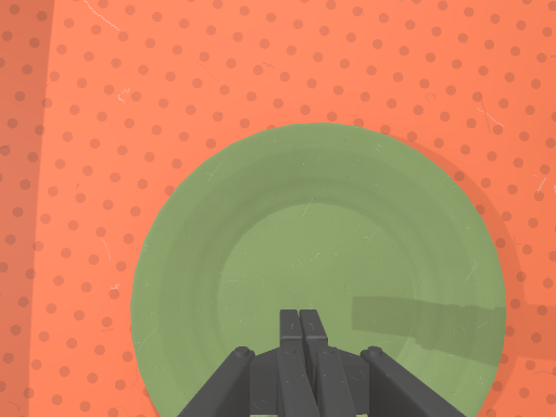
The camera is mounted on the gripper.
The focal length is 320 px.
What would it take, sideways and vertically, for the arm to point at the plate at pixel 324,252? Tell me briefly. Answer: About 17 millimeters to the right and 30 millimeters up.
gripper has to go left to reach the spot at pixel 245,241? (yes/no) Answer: Yes
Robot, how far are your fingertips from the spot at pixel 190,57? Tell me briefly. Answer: The spot at pixel 190,57 is 164 millimeters away.
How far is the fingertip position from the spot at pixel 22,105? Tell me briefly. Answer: About 202 millimeters straight-line.
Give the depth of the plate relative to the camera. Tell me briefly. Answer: Approximately 188 millimeters.
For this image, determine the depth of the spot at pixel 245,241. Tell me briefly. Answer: 187 millimeters from the camera.
